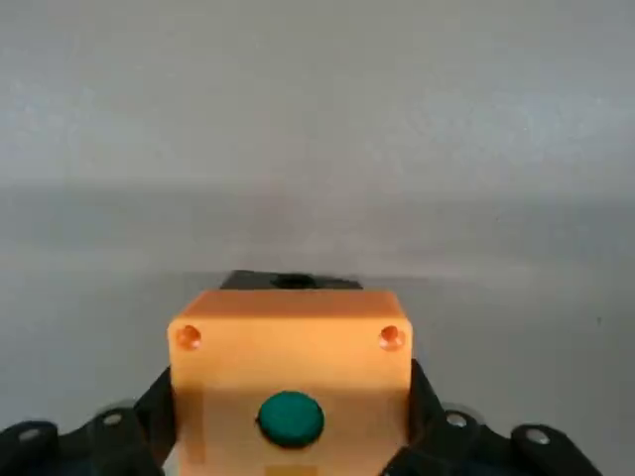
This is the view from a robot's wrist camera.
the green button at column 290, row 416 from gripper fingertips: 3.3 cm.
